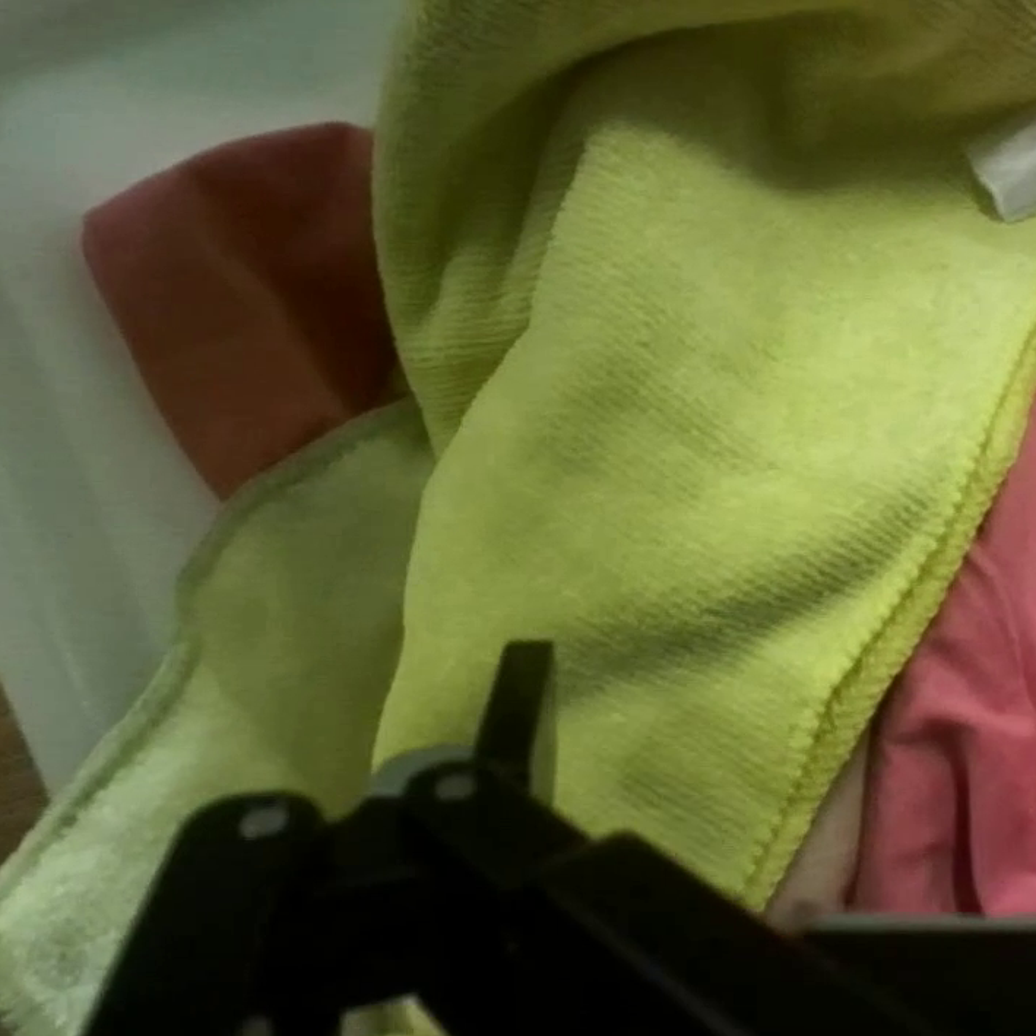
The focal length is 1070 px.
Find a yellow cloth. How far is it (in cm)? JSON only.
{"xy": [728, 316], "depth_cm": 18.4}
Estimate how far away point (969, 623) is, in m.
0.180
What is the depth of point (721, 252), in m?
0.187
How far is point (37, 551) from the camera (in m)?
0.180
